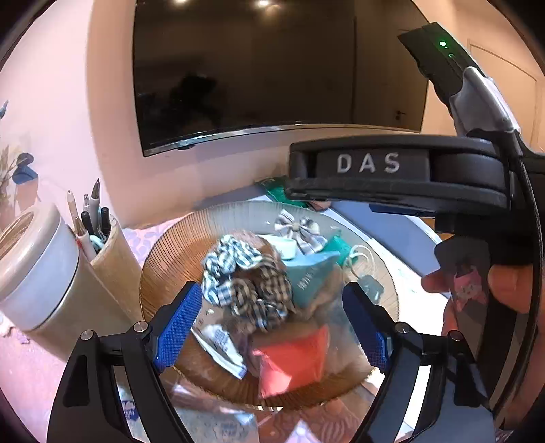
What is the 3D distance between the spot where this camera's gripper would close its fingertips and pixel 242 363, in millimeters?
82

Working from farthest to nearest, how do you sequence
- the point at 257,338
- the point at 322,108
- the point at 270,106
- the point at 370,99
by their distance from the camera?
the point at 370,99 → the point at 322,108 → the point at 270,106 → the point at 257,338

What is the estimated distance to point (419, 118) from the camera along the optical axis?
1.960ft

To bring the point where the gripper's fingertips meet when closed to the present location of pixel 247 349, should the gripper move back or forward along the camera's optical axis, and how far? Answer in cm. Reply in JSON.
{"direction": "forward", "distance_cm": 2.3}

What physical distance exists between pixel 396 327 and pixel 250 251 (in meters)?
0.11

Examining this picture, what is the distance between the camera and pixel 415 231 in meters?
0.28

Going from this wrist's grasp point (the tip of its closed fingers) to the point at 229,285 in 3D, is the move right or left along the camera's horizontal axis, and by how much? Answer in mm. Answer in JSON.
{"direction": "left", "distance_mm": 26}

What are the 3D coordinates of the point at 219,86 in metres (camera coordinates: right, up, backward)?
(-0.070, 0.192, -0.232)

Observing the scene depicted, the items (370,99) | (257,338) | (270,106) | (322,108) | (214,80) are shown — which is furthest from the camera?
(370,99)

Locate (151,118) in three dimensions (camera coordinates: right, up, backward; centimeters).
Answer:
(-15.1, 13.9, -20.9)

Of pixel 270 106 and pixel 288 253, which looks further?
pixel 270 106

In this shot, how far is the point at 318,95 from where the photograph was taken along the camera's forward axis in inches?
12.85

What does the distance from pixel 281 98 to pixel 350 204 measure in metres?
0.24

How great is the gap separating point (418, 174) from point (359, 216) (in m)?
0.36

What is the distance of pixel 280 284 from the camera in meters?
0.15

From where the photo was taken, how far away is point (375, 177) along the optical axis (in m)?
0.06

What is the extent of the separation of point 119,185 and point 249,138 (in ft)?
0.94

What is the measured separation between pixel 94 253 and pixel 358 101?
21.07 inches

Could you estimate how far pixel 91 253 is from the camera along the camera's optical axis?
0.13m

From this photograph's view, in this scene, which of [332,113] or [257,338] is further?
[332,113]

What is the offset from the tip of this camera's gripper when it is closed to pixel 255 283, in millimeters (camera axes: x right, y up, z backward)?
(-10, -4, -9)

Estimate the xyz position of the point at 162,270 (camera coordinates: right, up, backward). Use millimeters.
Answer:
(-122, -49, -211)

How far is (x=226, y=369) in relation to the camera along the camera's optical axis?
5.72 inches

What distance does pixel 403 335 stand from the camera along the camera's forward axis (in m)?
0.06

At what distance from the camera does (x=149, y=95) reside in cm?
18.9

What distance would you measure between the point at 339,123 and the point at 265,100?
195 mm

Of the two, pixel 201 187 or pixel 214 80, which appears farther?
pixel 201 187
